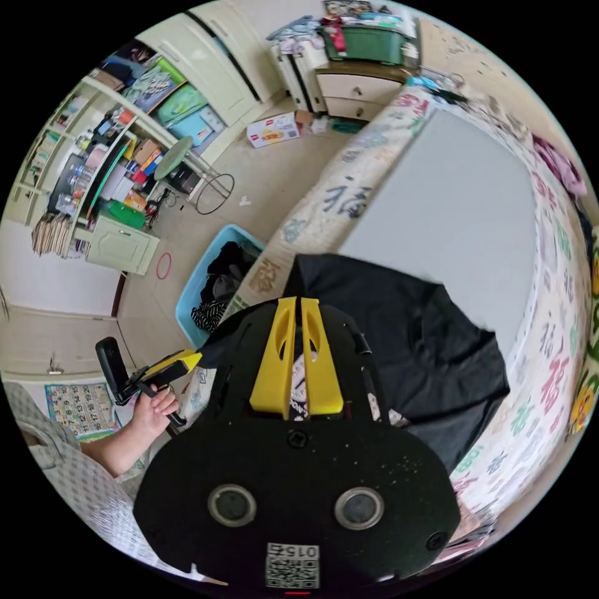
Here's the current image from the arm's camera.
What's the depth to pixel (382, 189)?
29.0 cm

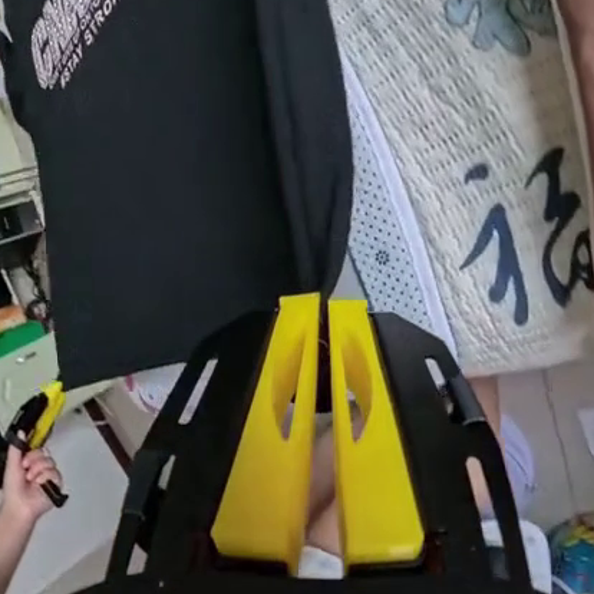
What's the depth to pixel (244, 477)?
6.9 cm

